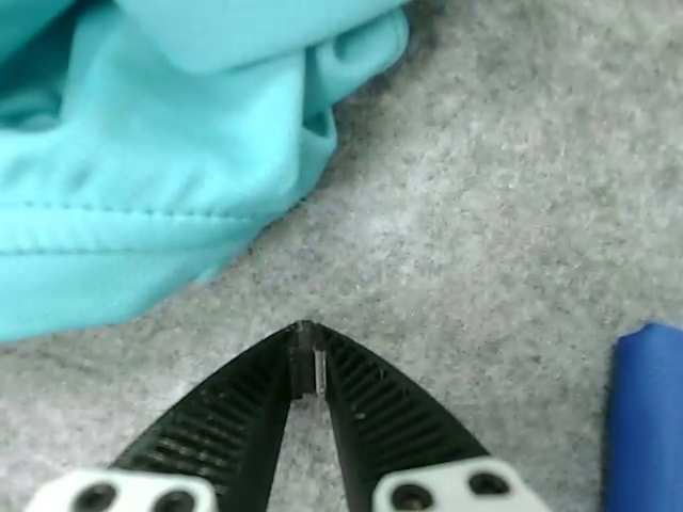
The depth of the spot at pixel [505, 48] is 4.5 inches.
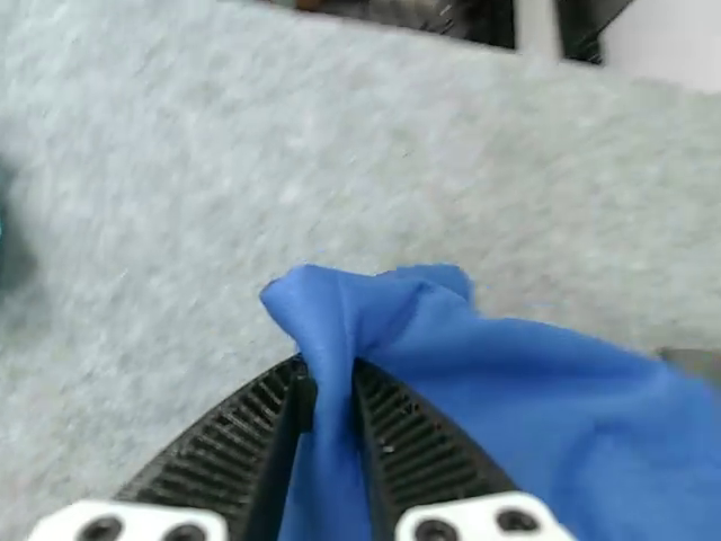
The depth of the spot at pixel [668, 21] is 36.2 inches.
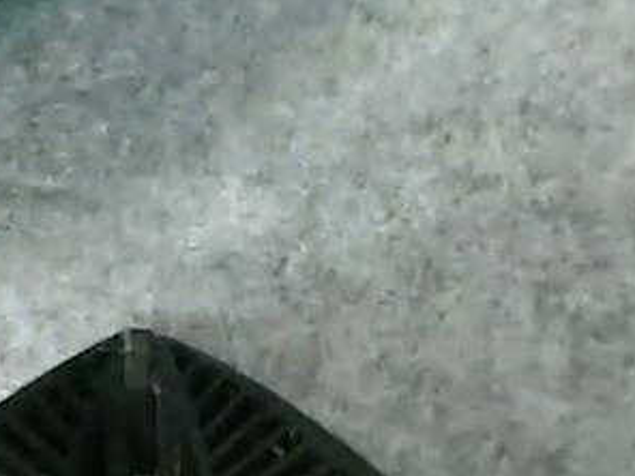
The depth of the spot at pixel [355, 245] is 4.7 inches.
